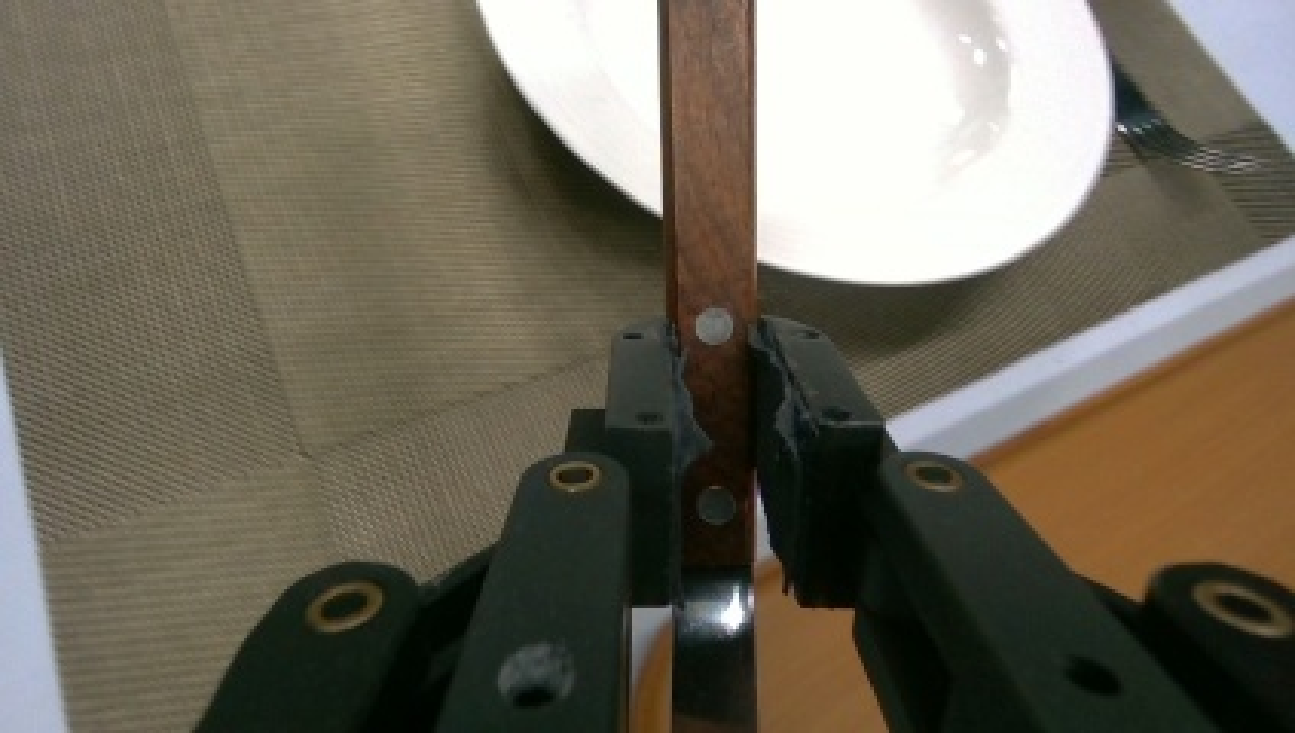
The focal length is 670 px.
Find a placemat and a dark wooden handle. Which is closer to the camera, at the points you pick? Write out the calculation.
Placemat: at (331, 270), depth ≈ 18.4 cm
Dark wooden handle: at (722, 239), depth ≈ 9.8 cm
Depths: 9.8 < 18.4
Closer to the camera: dark wooden handle
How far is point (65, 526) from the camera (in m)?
0.149
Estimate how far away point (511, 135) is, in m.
0.212
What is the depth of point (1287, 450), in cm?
22.1
